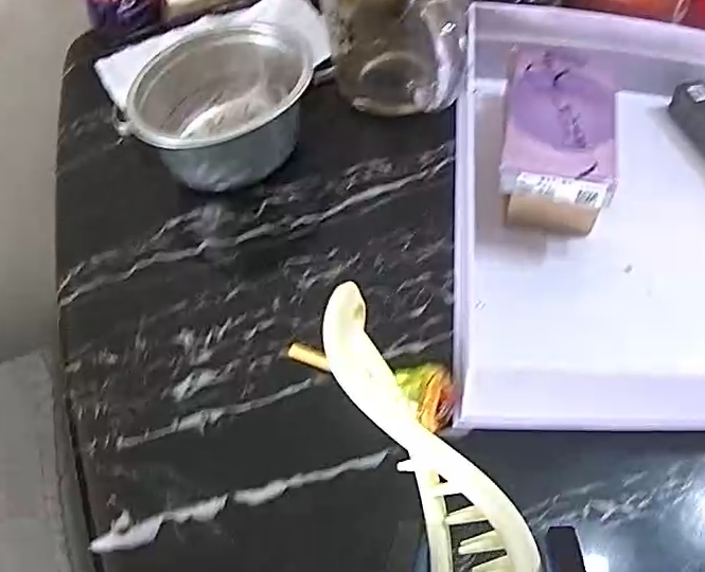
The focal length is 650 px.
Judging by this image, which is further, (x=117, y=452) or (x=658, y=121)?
(x=658, y=121)

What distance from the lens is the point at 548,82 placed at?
293 mm

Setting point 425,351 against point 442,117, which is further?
point 442,117

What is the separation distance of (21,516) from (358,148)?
48.2 centimetres

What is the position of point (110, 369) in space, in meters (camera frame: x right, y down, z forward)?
(-0.118, 0.037, 0.299)

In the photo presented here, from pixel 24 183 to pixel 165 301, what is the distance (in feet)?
1.19

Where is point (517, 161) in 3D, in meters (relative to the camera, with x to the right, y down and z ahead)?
(0.069, -0.054, 0.268)

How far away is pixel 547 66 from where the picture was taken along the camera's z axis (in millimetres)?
300

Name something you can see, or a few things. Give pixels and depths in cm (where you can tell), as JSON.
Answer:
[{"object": "cream banana hair clip", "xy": [470, 567]}, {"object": "table", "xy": [228, 249], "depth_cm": 32.9}]

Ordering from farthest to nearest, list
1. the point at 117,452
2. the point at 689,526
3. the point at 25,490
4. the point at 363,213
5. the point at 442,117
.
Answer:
the point at 25,490, the point at 442,117, the point at 363,213, the point at 117,452, the point at 689,526

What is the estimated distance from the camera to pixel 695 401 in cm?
22.8

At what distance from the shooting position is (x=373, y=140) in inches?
14.24

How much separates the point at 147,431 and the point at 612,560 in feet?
0.69

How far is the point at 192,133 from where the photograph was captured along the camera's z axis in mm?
369

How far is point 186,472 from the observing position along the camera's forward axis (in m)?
0.27

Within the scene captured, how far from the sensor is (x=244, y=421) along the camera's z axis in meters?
0.28

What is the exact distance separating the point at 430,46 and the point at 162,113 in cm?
15.6

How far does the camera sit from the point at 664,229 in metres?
0.31
